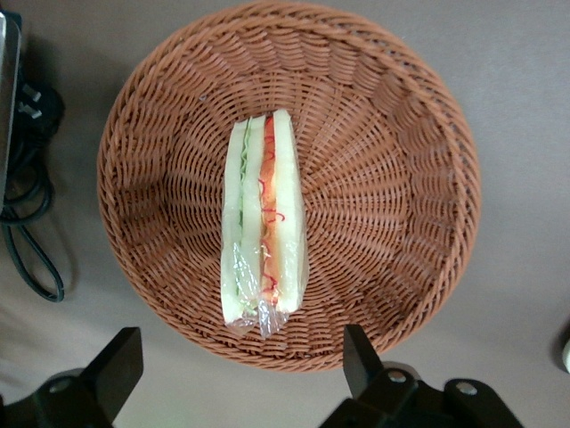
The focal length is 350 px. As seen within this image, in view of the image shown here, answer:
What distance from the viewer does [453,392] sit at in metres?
0.10

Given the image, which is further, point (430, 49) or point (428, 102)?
point (430, 49)

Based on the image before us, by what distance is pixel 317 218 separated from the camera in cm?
30.0

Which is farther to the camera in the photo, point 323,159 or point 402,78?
point 323,159

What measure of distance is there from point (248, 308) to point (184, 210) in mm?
144

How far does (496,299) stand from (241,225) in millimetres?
258

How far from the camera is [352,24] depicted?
0.21 metres

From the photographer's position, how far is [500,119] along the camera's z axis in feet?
0.89

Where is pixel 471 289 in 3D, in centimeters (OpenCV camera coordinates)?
(17.3, 6.6, 32.3)

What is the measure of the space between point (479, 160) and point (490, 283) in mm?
117

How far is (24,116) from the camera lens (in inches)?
11.20

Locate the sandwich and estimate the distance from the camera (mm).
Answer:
[264,235], 220 mm

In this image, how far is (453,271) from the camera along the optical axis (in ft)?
0.85

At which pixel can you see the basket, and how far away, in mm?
(401, 178), 283 mm

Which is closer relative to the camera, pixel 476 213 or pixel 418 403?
pixel 418 403

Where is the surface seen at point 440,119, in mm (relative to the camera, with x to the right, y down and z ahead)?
(98, -63, 220)

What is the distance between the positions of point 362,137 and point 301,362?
200mm

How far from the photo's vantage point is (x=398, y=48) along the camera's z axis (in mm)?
214

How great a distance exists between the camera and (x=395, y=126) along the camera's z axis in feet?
0.86
